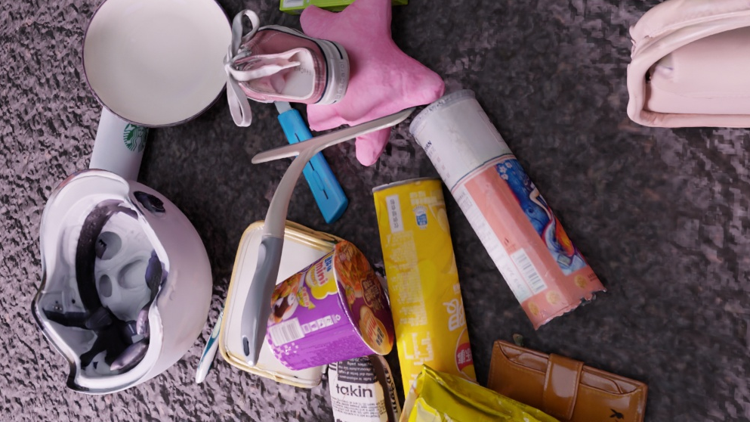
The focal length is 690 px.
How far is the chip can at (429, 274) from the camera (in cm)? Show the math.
Opposite edges: (405, 180), (437, 370)
Actual size across the line of sight ≈ 18.5 cm
Apparent size = √((437 − 405)² + (370 − 180)²) = 193 px
Depth = focal length × actual size ÷ apparent size = 690 × 18.5 ÷ 193 = 66.1 cm
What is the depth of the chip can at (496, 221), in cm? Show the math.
Opposite edges: (431, 103), (570, 311)
Actual size across the line of sight ≈ 22.6 cm
Apparent size = √((570 − 431)² + (311 − 103)²) = 250 px
Depth = focal length × actual size ÷ apparent size = 690 × 22.6 ÷ 250 = 62.4 cm
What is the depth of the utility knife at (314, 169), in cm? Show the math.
Opposite edges: (280, 102), (338, 219)
Actual size across the line of sight ≈ 14.8 cm
Apparent size = √((338 − 280)² + (219 − 102)²) = 131 px
Depth = focal length × actual size ÷ apparent size = 690 × 14.8 ÷ 131 = 78.0 cm
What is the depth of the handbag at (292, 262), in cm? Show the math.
Opposite edges: (295, 222), (266, 378)
Actual size across the line of sight ≈ 17.2 cm
Apparent size = √((295 − 266)² + (378 − 222)²) = 159 px
Depth = focal length × actual size ÷ apparent size = 690 × 17.2 ÷ 159 = 74.6 cm
